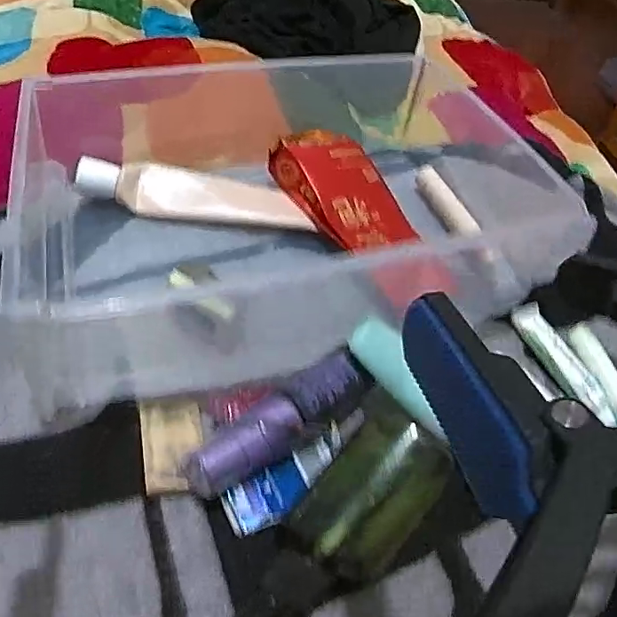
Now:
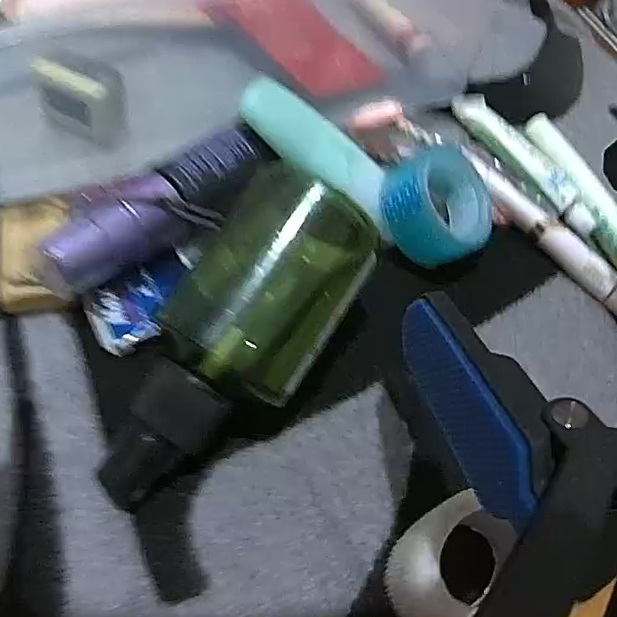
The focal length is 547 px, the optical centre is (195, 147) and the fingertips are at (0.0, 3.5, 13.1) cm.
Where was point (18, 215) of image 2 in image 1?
[158, 417]
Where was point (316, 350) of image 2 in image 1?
[399, 544]
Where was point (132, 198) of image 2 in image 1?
[265, 420]
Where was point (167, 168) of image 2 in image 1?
[292, 393]
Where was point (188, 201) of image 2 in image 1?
[307, 421]
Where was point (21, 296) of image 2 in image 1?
[166, 488]
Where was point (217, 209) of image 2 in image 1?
[327, 422]
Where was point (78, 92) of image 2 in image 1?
[208, 311]
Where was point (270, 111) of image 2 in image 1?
[373, 349]
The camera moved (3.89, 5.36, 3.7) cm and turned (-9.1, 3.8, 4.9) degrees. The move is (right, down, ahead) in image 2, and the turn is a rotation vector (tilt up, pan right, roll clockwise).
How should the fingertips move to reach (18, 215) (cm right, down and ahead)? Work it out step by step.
Same point in image 1: (158, 417)
Lens distortion: large, but it mostly cancels out here
Without the rotation = (158, 417) rotated by (9.1, -3.8, -4.9) degrees = (143, 321)
Shift in x = 143 - 18 = 125 px
Pixels from centre = 143 - 195 = -52 px
Depth = (focal length * move right - pixels from centre * move ahead) / shift = (547 * 3.89 - (-52) * 3.7) / 125 = (2127.83 - (-192.4)) / 125 = 2320.23 / 125 = 18.6 cm
Right of the camera: about -6.3 cm
Down from the camera: about 2.4 cm
Offset = (right, down, depth) - fingertips = (-6.3, 2.4, 18.6) - (0.0, 3.5, 13.1) = (-6.3, -1.1, 5.5) cm
Between the fingers? no
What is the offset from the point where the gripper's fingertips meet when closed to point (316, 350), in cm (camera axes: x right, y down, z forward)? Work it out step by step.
Same point in image 1: (399, 544)
Lens distortion: too large to triangulate
Depth by eye: about 12.4 cm
Right of the camera: about 2.9 cm
Down from the camera: about 4.9 cm
Offset = (right, down, depth) - fingertips = (2.9, 4.9, 12.4) - (0.0, 3.5, 13.1) = (2.9, 1.4, -0.7) cm
Between the fingers? maybe
